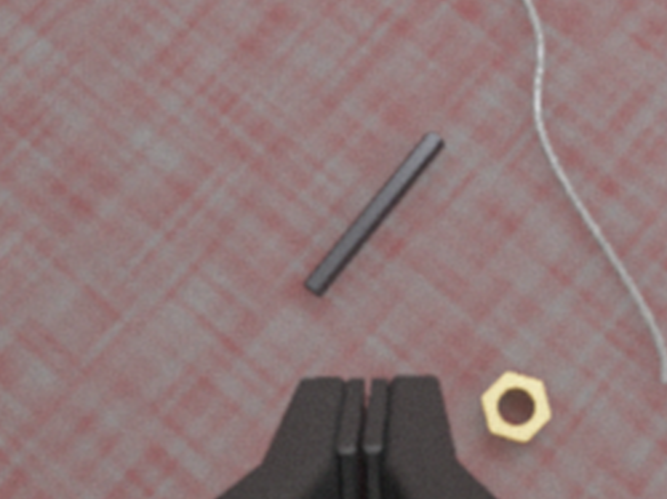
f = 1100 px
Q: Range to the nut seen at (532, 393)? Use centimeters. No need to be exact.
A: 35
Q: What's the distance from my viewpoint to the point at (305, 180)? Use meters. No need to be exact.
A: 0.39
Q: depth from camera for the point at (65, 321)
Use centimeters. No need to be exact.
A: 38
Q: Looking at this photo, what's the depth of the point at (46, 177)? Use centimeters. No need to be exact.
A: 40
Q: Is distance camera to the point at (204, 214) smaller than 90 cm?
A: yes
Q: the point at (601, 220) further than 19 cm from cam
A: yes
